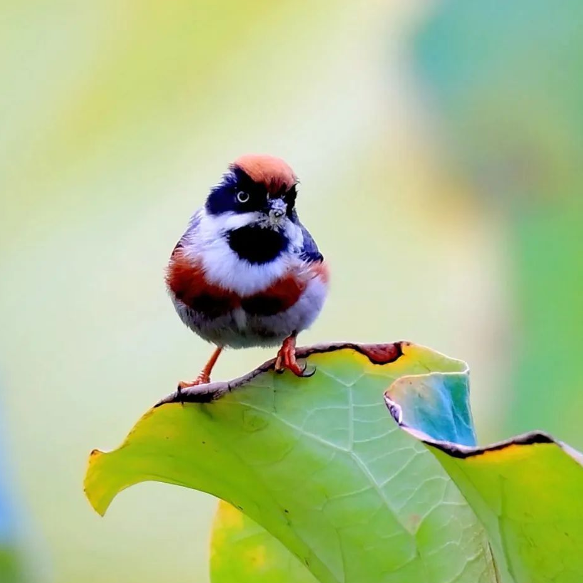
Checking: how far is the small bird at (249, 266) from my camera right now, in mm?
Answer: 383 mm
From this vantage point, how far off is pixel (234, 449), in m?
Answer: 0.318 m
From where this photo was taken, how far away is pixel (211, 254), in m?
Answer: 0.390 m
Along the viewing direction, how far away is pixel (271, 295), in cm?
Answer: 37.7 cm
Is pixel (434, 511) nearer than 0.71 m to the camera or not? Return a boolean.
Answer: true
